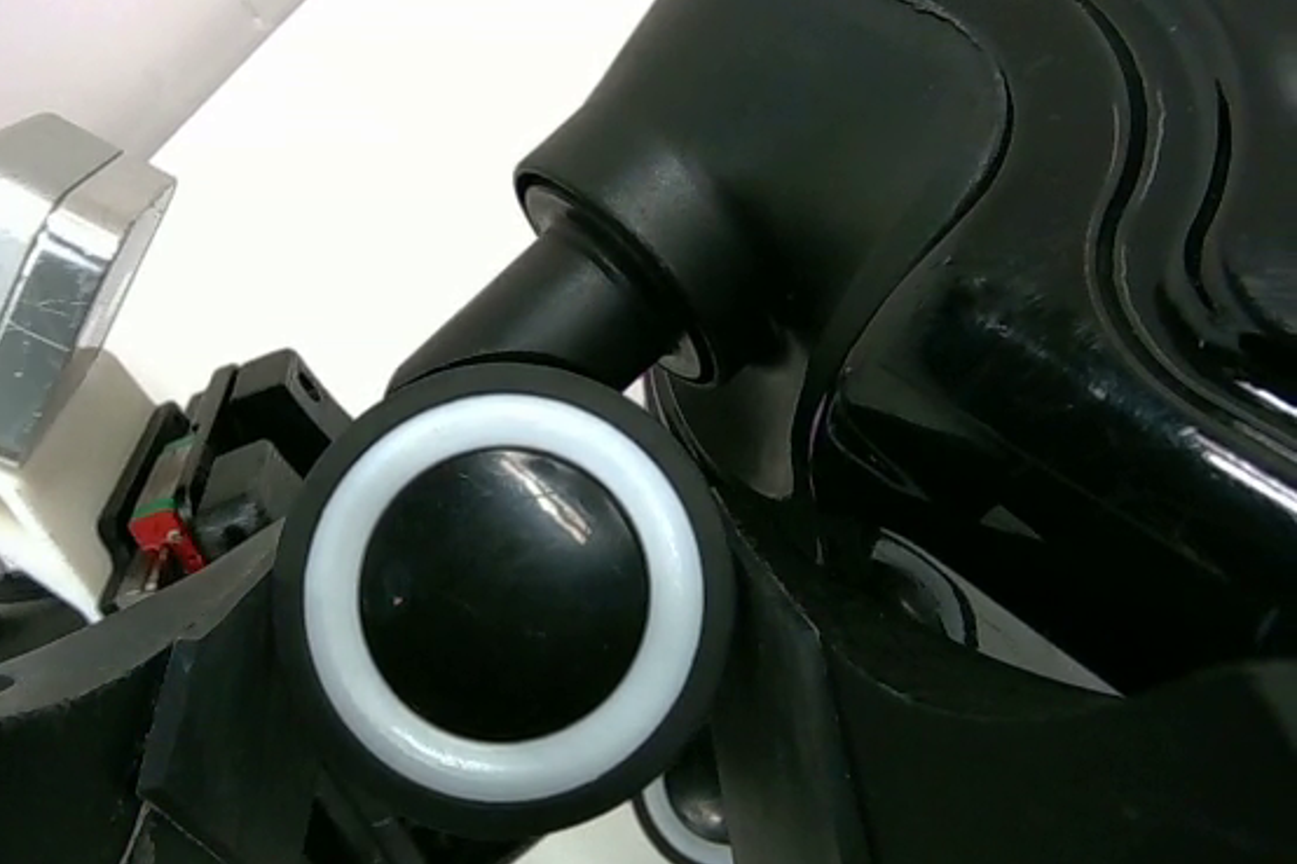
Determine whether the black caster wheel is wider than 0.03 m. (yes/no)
Yes
